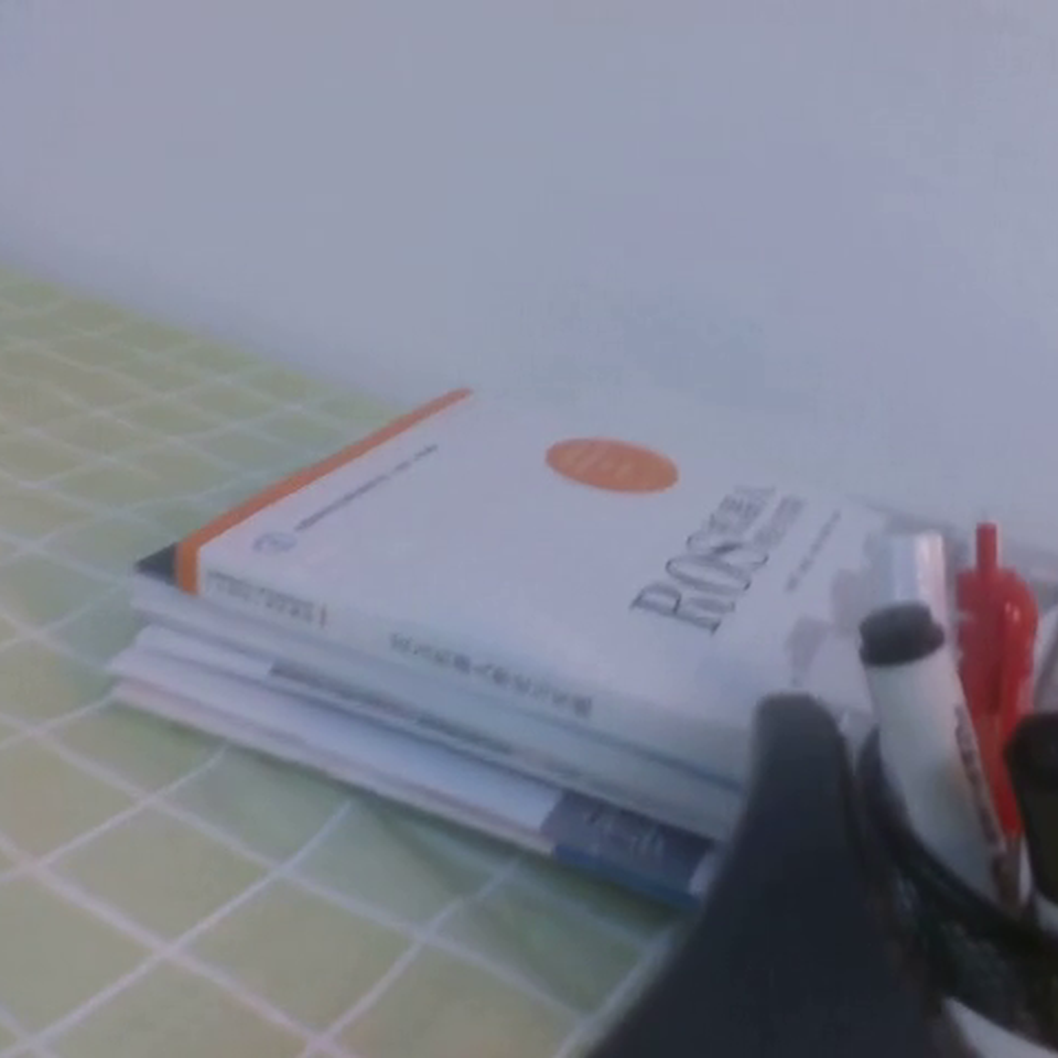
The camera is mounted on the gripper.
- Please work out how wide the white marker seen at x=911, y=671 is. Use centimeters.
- 1.5 cm.
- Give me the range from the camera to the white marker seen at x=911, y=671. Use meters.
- 0.230 m.
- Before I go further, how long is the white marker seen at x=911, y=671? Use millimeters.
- 49 mm.
